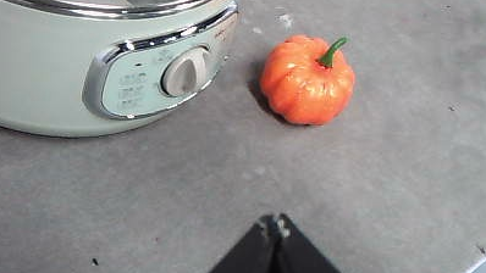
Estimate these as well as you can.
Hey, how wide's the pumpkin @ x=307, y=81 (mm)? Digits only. 83
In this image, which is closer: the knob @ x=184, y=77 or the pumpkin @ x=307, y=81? knob
